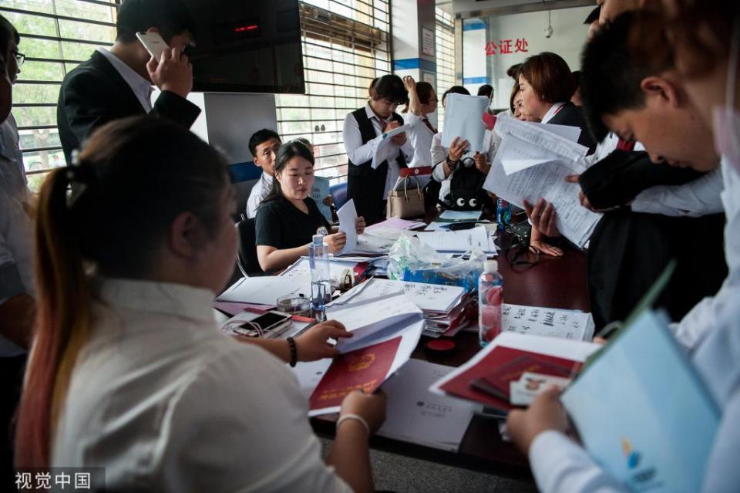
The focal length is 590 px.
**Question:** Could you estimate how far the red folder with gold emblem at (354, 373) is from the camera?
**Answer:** The camera is 1.24 metres from the red folder with gold emblem at (354, 373).

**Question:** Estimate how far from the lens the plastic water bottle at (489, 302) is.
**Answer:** 1.39 metres or so.

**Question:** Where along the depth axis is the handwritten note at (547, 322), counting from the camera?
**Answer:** It's roughly 1.48 metres from the lens.

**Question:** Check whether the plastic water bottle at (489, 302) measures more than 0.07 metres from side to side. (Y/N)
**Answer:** N

